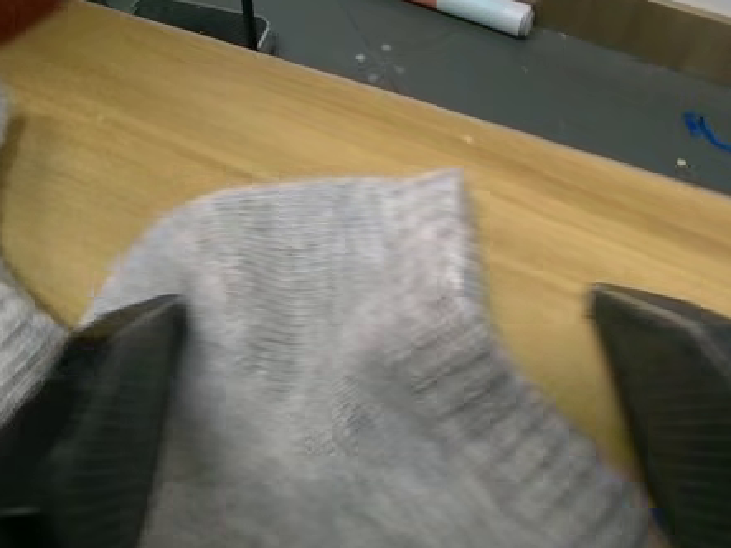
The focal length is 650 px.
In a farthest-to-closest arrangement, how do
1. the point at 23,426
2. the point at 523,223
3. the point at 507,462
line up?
the point at 523,223 > the point at 507,462 > the point at 23,426

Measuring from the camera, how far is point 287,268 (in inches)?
4.39

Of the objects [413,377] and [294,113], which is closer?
[413,377]

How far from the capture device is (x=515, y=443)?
9.3 cm

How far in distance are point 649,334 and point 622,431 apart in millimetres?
23

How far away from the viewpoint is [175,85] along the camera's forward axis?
0.480 feet

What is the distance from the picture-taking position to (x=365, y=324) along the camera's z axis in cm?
10.2

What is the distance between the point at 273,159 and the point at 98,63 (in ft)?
0.18

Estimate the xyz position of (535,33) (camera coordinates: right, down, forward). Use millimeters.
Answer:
(246, -348, 929)

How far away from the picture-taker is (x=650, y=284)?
116 millimetres

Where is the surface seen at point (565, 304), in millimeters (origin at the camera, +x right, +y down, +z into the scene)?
(34, 5, 114)

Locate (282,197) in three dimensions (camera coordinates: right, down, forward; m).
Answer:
(-0.015, -0.014, 0.119)

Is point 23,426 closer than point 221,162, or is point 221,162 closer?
point 23,426

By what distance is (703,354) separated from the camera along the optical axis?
7.6 cm

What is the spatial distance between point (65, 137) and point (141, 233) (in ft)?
0.12

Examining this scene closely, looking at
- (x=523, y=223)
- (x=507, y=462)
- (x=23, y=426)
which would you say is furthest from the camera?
(x=523, y=223)

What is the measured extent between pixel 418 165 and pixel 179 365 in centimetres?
6.2

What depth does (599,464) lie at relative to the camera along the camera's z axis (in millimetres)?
93

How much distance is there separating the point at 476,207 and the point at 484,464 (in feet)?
0.17

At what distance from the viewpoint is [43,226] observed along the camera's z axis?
127 millimetres

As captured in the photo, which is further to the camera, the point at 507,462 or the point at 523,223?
the point at 523,223

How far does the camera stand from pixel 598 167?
0.13 metres

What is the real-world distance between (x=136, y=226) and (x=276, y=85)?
0.05 m
